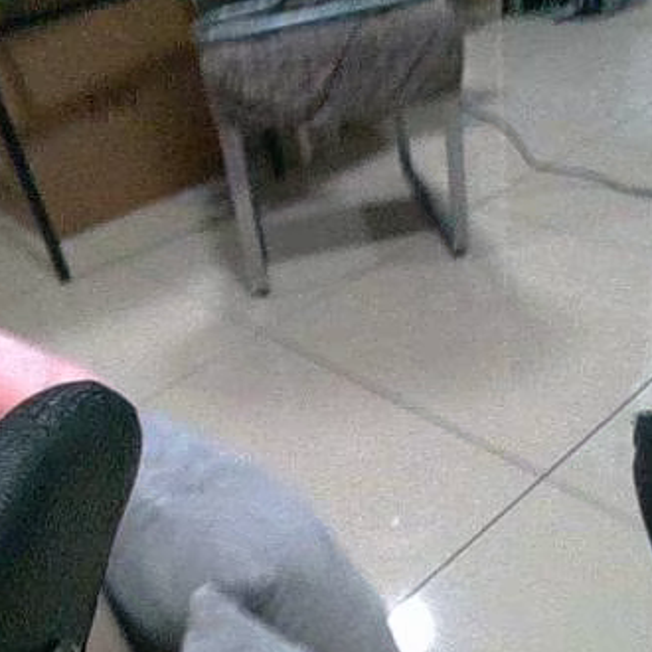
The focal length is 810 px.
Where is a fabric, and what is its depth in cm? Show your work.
Position in the image: (350, 68)
Edges: (210, 98), (460, 48)
Size in the image = sqrt((460 - 210)**2 + (98 - 48)**2) = 255 px
Real size ~ 38.3 cm
Depth = focal length * real size / size in the image = 810 * 38.3 / 255 = 121.7 cm
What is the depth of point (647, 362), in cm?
110.5
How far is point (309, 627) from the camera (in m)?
0.469
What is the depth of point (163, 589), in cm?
44.4
